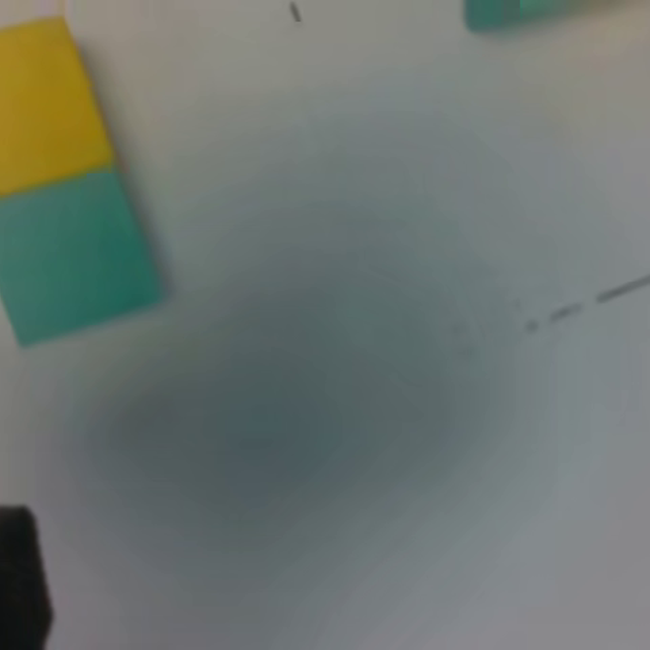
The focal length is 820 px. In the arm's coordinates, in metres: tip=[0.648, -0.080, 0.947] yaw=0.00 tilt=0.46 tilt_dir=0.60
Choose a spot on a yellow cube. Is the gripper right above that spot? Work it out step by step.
Yellow cube: at (11, 94)
Going straight down, the gripper lands at: (135, 340)
Gap right in the image ≈ -0.038 m
Gap up in the image ≈ 0.076 m
Image right, in the arm's axes = (cos(yaw), sin(yaw)) = (cos(0.00), sin(0.00)) = (1.000, 0.000)
Image up, in the arm's axes = (-sin(yaw), cos(yaw)) = (0.000, 1.000)
Move = gap right × image right + gap up × image up = -0.038 × (1.000, 0.000) + 0.076 × (0.000, 1.000) = (-0.038, 0.076) m
New position = tip + move = (0.648, -0.080) + (-0.038, 0.076) = (0.610, -0.004) m
Distance to move = √((-0.038)² + 0.076²) = 0.085 m
Lined up (within 0.02 m)? 0.085 ≥ 0.02, so no
